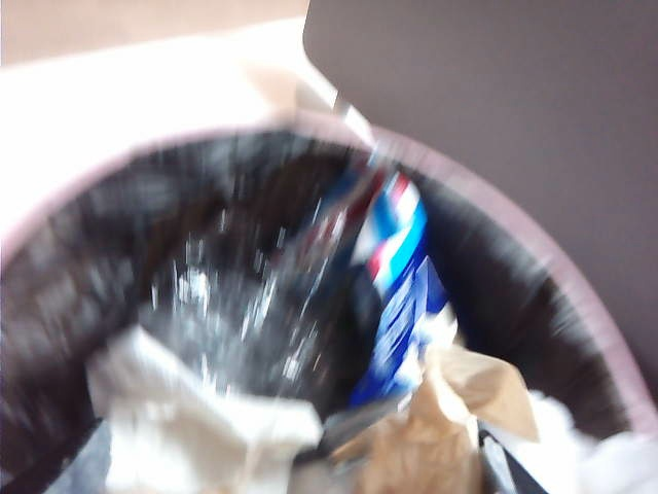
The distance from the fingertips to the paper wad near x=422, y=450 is 3 centimeters.
